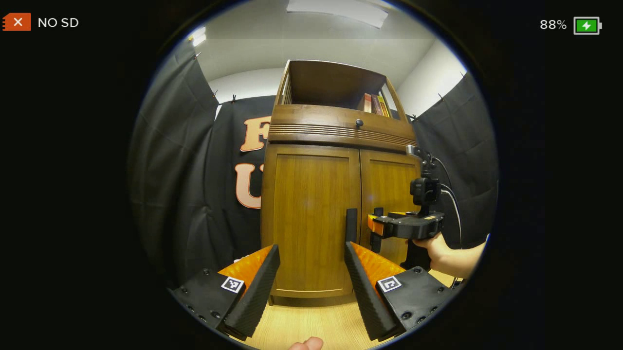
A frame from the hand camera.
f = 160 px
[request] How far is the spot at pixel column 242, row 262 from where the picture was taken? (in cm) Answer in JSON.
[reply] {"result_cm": 10.1}
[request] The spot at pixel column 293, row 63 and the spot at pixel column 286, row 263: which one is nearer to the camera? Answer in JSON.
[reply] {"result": "spot at pixel column 286, row 263"}
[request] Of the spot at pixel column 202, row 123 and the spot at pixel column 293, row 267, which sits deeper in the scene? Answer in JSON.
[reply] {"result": "spot at pixel column 202, row 123"}
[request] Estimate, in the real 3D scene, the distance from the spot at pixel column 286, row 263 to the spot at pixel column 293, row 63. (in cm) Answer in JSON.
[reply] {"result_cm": 94.2}
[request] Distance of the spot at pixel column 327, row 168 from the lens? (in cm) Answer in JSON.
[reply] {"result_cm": 41.1}
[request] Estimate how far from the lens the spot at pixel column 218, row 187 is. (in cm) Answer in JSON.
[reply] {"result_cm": 102.6}
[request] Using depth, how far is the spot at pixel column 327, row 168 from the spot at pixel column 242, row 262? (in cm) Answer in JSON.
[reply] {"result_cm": 34.4}
